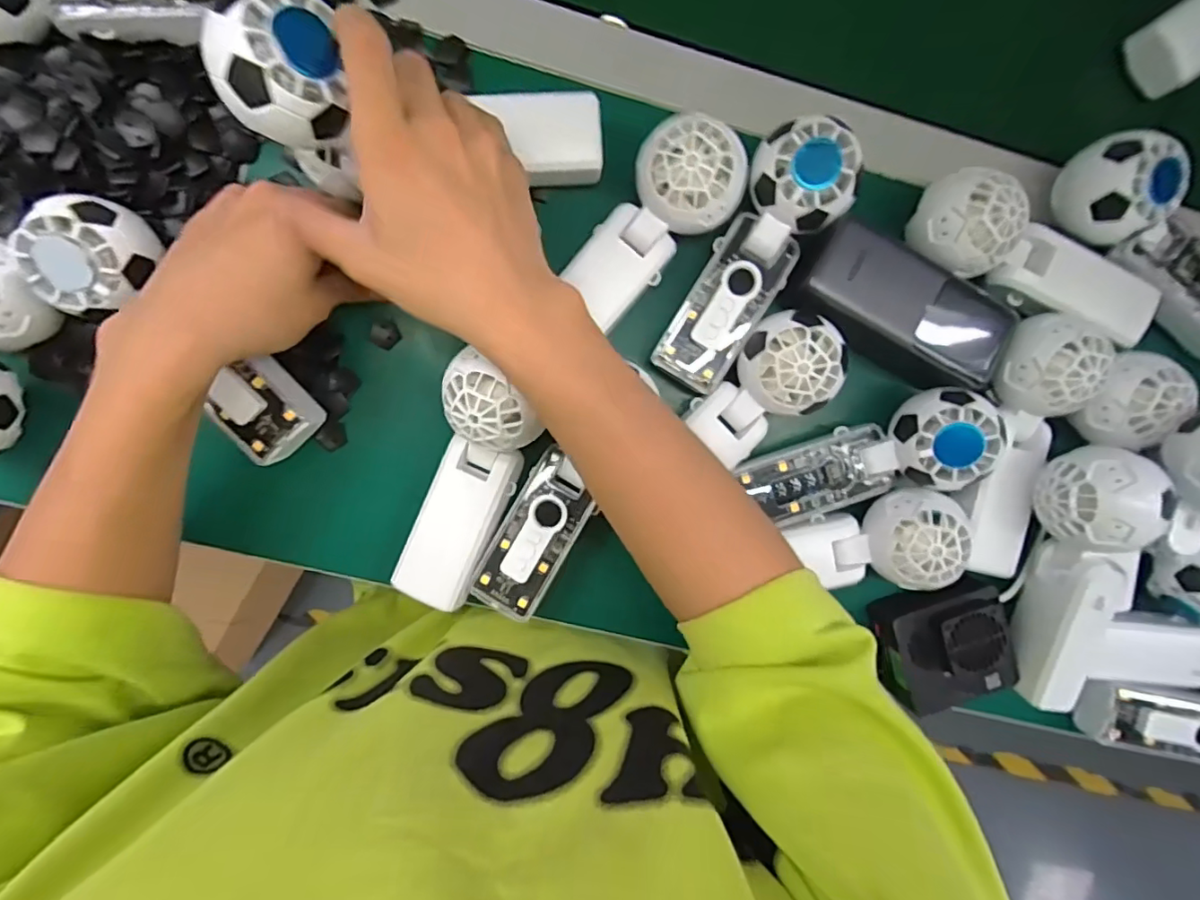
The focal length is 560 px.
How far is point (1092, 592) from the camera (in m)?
0.329
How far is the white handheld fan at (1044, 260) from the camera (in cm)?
36.3
